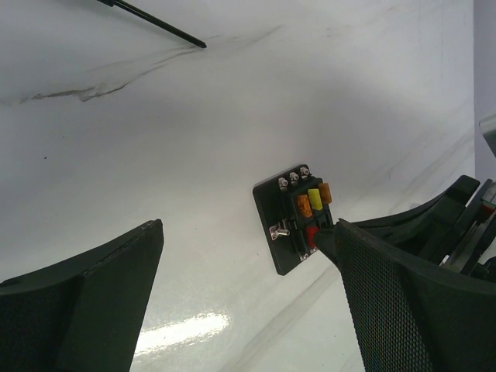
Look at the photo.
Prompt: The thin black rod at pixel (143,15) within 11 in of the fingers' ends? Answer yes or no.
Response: yes

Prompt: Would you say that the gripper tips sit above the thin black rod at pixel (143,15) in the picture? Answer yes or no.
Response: no

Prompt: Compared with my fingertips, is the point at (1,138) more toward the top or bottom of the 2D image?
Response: top

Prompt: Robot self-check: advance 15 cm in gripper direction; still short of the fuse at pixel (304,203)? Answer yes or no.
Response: no

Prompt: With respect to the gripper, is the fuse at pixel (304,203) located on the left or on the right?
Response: right

